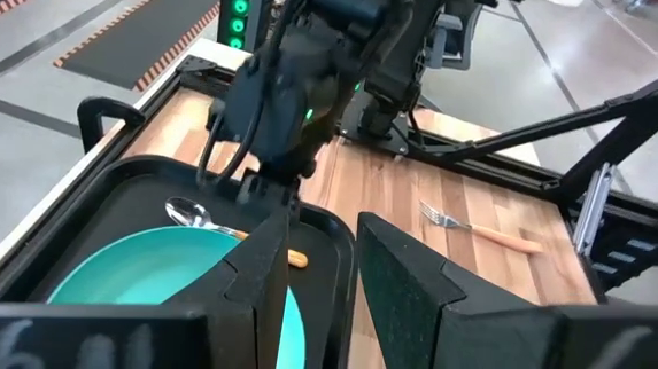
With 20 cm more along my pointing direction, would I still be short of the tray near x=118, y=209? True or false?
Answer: true
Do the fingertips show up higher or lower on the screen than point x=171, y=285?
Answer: In the image, the fingertips appear higher than point x=171, y=285.
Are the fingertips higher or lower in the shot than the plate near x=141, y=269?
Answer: In the shot, the fingertips appear higher than the plate near x=141, y=269.
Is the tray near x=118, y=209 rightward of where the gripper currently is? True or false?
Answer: false
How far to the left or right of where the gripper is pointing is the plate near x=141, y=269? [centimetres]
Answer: From here, 18.1 cm to the left.
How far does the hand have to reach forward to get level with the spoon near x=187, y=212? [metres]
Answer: About 0.336 m along the axis.
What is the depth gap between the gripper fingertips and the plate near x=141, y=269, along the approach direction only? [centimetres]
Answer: 25.5 cm or so.
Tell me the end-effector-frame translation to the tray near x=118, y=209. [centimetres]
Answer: The TCP reaches the tray near x=118, y=209 after a tool-frame translation of 23.6 cm to the left, 16.0 cm down and 33.2 cm forward.
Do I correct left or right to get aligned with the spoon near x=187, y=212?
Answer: Left, that's it.
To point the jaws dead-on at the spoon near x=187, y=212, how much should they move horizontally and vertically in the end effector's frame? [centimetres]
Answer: It's 14.8 cm to the left and 16.6 cm down in the gripper's frame.
